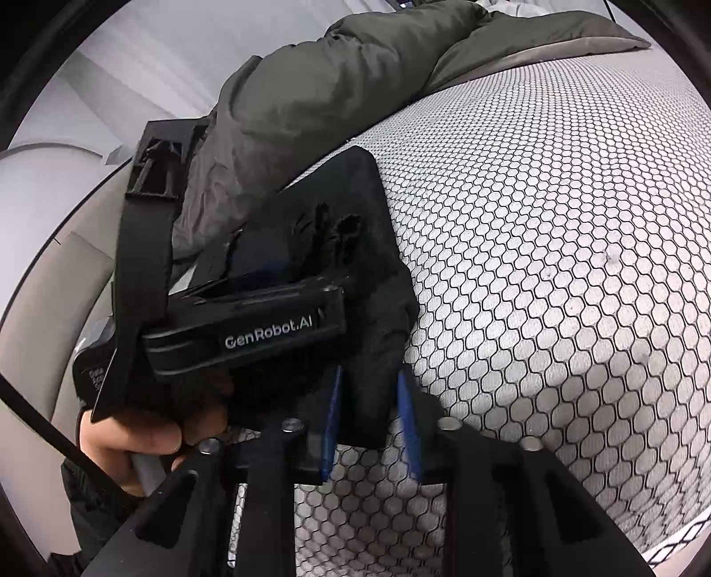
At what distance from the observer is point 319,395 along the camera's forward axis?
9.7cm

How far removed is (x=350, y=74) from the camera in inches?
12.92

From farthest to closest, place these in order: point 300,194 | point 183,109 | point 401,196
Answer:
point 183,109 > point 300,194 > point 401,196

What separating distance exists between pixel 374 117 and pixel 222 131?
324 millimetres

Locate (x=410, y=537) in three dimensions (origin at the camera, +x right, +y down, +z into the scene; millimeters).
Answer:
(16, 88, 74)

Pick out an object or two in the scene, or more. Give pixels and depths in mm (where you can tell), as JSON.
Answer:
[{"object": "pants", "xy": [356, 231], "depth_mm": 176}, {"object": "padded headboard", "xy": [66, 288]}]

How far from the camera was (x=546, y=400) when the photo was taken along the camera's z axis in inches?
3.11

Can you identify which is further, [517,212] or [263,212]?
[263,212]

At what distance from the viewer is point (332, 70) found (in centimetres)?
32.5

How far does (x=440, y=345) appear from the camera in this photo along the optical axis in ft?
0.385

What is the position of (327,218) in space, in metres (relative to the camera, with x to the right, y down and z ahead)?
(-0.032, -0.069, 0.210)

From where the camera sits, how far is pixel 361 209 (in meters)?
0.193

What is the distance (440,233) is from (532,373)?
9.7 cm

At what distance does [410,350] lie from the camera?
125mm

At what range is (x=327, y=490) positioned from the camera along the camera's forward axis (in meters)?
0.105

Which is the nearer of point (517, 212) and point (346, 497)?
point (346, 497)

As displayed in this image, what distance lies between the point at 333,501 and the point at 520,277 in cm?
13.2

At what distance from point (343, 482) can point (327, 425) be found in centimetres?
4.7
